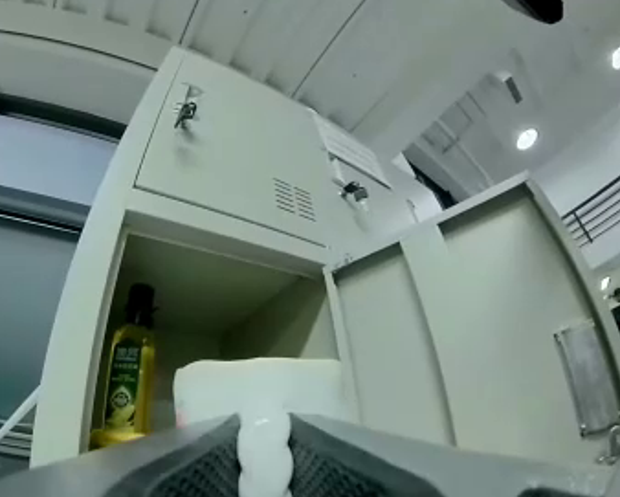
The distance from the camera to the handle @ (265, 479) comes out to 8.9 cm.
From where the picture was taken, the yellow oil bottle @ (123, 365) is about 25.2 cm away.
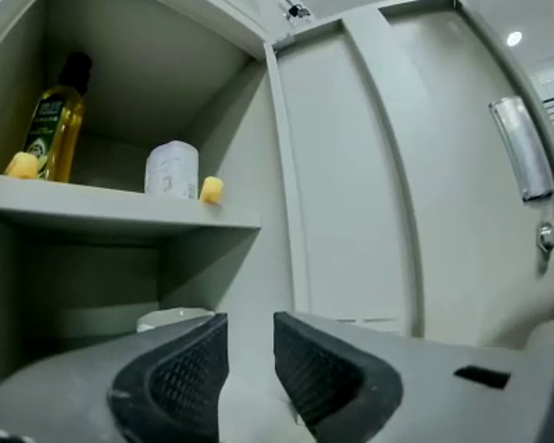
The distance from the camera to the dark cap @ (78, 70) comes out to 14.9 cm.
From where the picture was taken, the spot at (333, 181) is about 19.1 cm away.
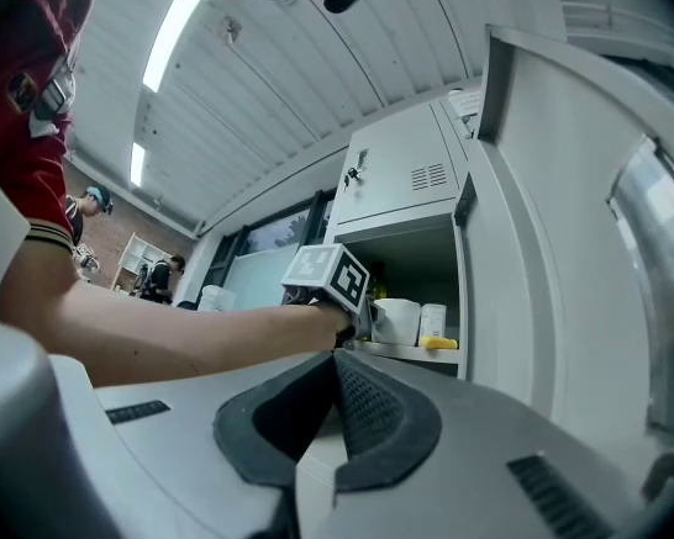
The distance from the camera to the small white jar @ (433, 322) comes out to 31.2 cm.
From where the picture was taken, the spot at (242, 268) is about 246.6 cm away.
